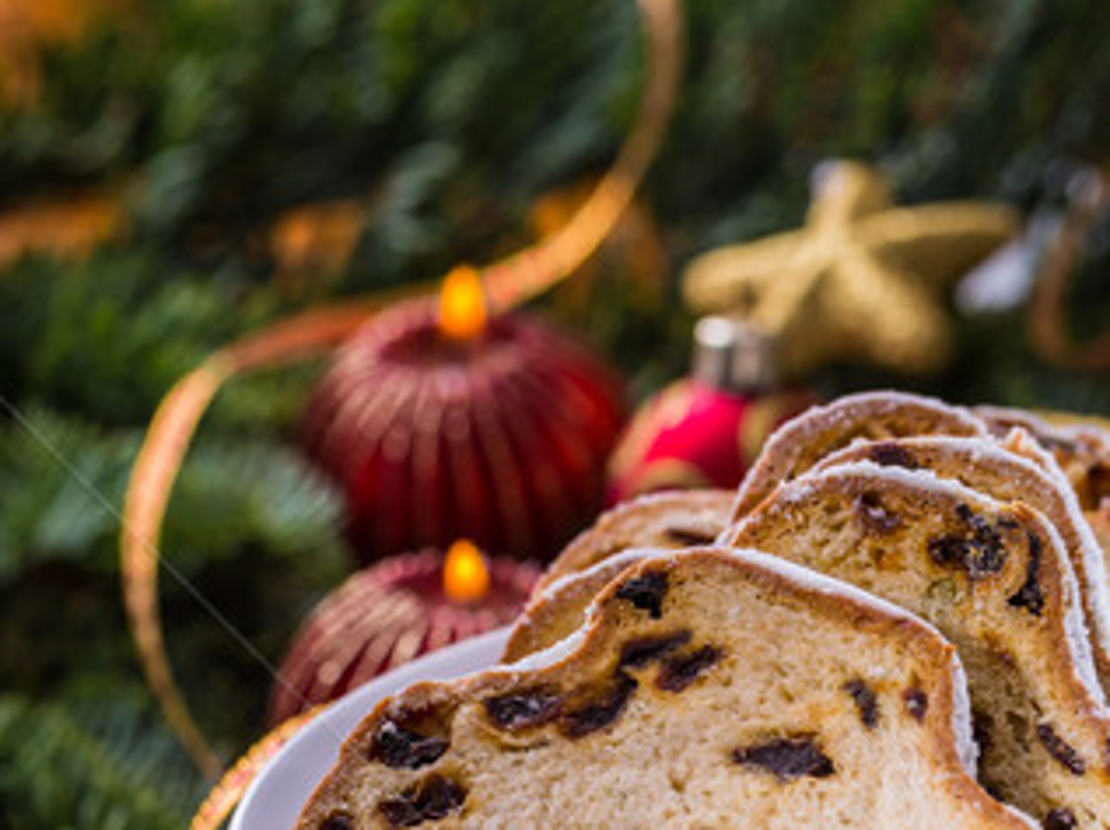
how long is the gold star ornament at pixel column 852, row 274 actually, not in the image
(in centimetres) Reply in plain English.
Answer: Judging from the image, the gold star ornament at pixel column 852, row 274 is about 7.3 centimeters long.
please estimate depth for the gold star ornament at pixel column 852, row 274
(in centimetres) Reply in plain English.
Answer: Seen from the camera, the gold star ornament at pixel column 852, row 274 lies at a depth of 82.6 centimeters.
